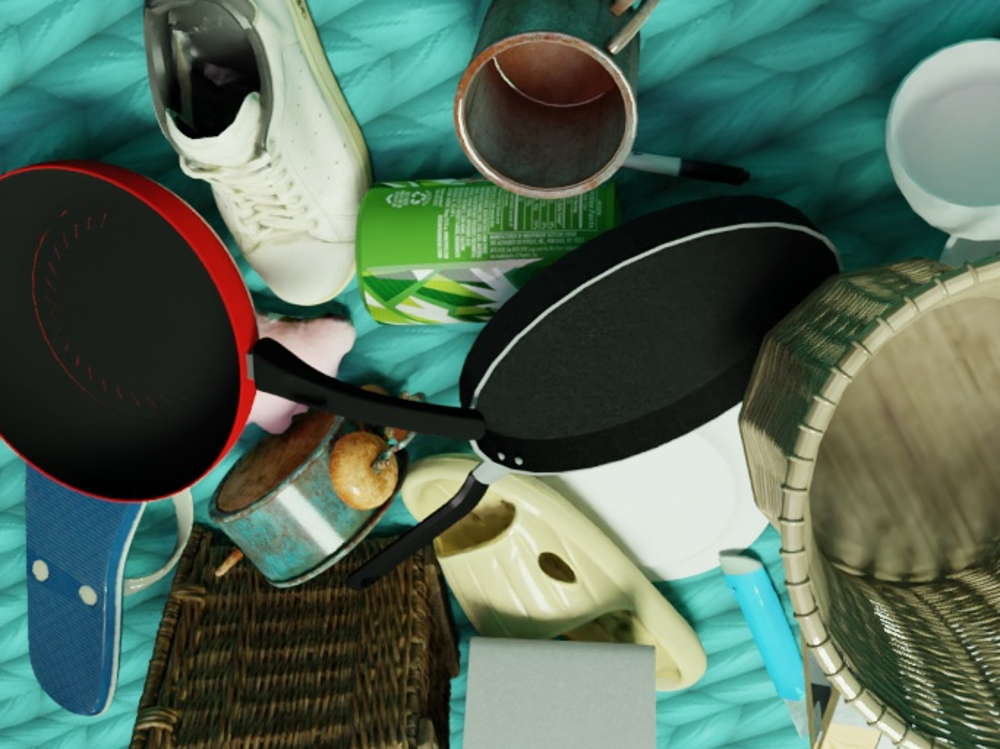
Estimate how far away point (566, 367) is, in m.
0.751
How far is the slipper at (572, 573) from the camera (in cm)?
89.4
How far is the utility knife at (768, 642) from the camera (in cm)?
95.0
